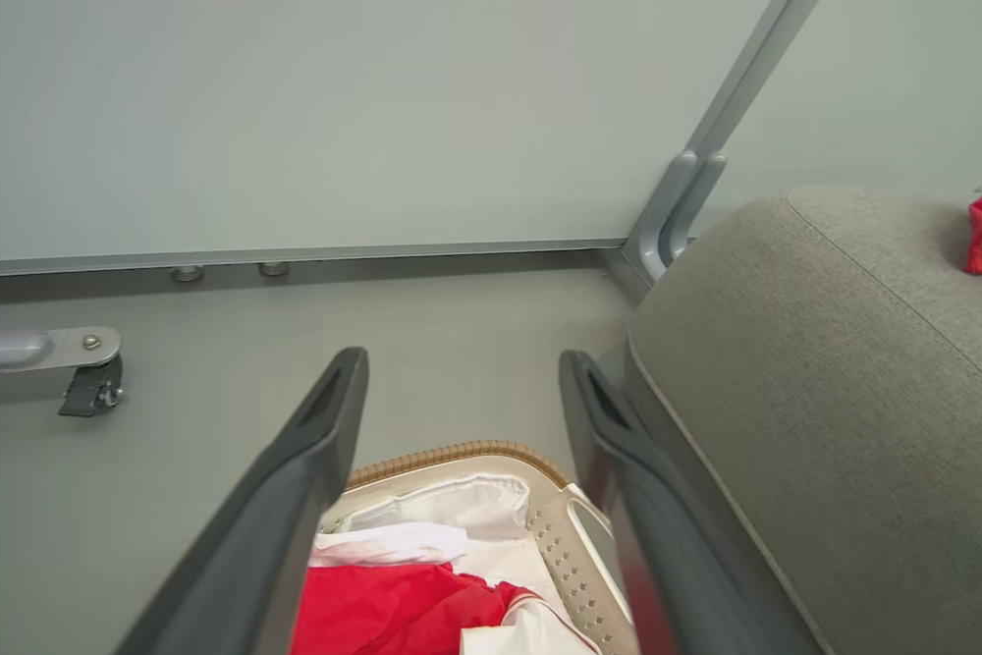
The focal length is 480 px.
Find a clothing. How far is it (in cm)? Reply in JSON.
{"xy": [385, 617], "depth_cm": 34.3}
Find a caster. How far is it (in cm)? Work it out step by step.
Location: (92, 396)
Opposite edges: (83, 367), (98, 413)
Size in pixels = √((98 - 83)² + (413 - 367)²) = 48 px
Physical size ≈ 4.6 cm
Distance = focal length · physical size / size in pixels = 480 · 4.6 / 48 = 46.0 cm
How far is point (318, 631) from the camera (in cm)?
32.6
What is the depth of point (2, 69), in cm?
35.5
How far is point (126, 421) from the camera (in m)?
0.479
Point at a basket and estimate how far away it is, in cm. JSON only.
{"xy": [594, 602], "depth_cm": 36.3}
